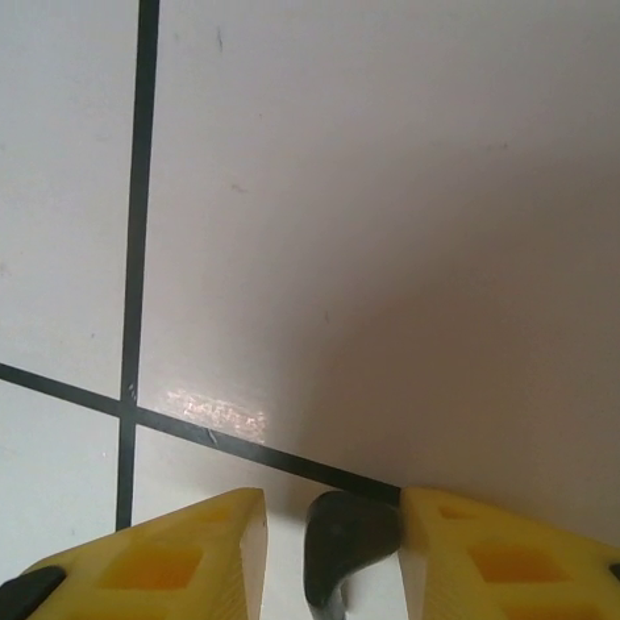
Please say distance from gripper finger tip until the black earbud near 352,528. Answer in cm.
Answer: 0.7
